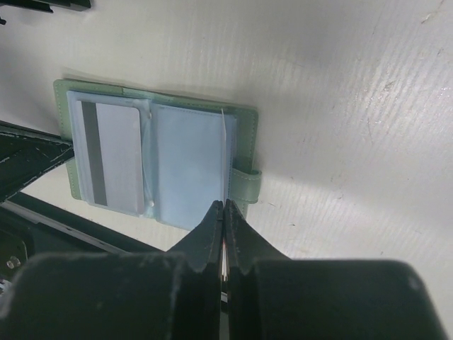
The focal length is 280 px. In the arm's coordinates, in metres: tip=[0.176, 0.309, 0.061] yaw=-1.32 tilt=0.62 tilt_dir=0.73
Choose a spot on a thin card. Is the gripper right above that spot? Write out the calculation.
Thin card: pixel (224, 152)
Going straight down, the gripper lands at: (244, 180)
Offset right in the picture: about -0.014 m
Offset up in the picture: about 0.018 m
Picture right, in the arm's axes = (cos(yaw), sin(yaw)) = (cos(-1.32), sin(-1.32)) = (0.248, -0.969)
Picture up, in the arm's axes = (-sin(yaw), cos(yaw)) = (0.969, 0.248)
Move = offset right * picture right + offset up * picture up = -0.014 * (0.248, -0.969) + 0.018 * (0.969, 0.248) = (0.014, 0.018) m
Target = tip + move = (0.176, 0.309) + (0.014, 0.018) = (0.190, 0.327) m
Distance to move = sqrt(0.014^2 + 0.018^2) = 0.023 m
Lined up (within 0.02 m)? 0.023 >= 0.02, so no
